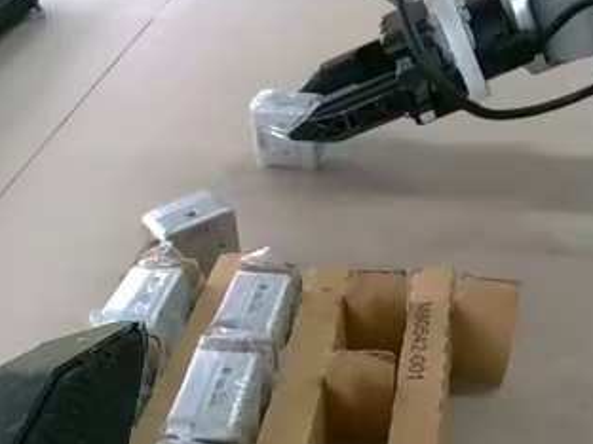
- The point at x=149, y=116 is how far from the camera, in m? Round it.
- About 0.53m
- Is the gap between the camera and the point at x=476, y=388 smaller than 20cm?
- Nope
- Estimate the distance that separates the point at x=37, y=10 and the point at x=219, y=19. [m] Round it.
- About 0.18m
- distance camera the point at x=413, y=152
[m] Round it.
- About 0.47m
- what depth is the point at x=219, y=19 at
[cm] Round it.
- About 68cm
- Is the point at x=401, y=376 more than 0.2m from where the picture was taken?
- Yep
